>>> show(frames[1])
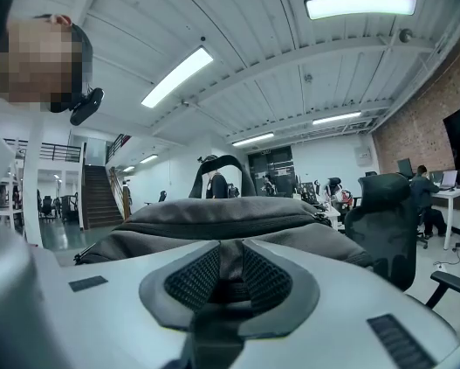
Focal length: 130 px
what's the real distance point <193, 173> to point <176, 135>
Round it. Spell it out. one hundred twenty-two centimetres
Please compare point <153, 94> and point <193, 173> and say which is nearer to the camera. point <153, 94>
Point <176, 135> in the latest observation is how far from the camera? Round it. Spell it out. three hundred fifty centimetres
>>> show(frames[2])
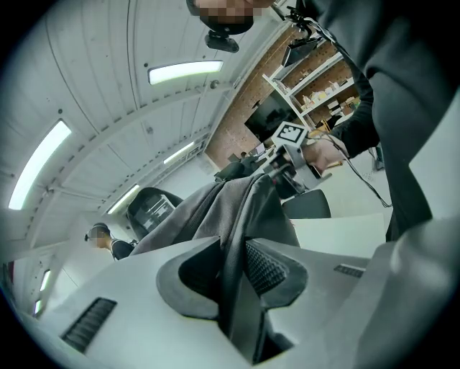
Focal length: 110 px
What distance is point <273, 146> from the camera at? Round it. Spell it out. two hundred eighty-one centimetres
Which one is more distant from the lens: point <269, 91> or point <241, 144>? point <241, 144>
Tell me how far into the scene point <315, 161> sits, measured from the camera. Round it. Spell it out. nineteen centimetres
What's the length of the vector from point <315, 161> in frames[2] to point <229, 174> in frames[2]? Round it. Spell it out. eighty-one centimetres
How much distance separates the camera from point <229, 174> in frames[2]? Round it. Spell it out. ninety-eight centimetres
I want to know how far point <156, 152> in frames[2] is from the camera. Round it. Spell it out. two hundred ninety-three centimetres
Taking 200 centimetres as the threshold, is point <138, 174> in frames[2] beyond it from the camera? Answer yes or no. yes
